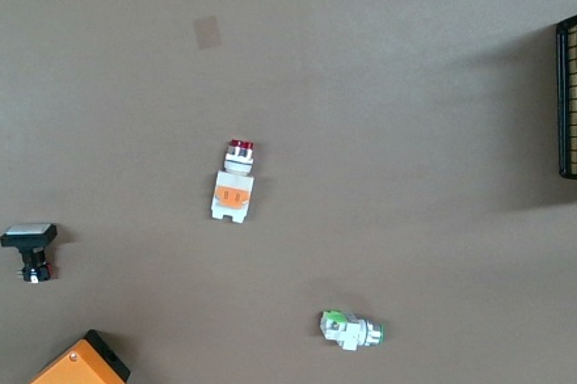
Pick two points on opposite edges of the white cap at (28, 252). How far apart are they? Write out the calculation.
Real span: about 6.3 cm
Opposite edges: (28, 224), (28, 282)
Span in the image = 282 - 224 = 58 px
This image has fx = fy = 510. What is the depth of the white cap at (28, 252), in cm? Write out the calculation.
Distance = focal length * real span / span in the image = 510 * 6.3 / 58 = 55.4 cm
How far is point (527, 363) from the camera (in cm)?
57.3
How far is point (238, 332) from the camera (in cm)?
57.4
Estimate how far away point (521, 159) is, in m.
0.53
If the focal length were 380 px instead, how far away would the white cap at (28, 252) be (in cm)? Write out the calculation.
Distance = focal length * real span / span in the image = 380 * 6.3 / 58 = 41.3 cm
